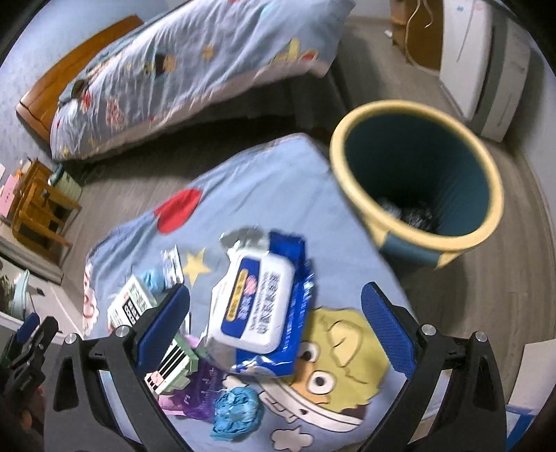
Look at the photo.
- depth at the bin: 14.4 inches
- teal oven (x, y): not in this picture
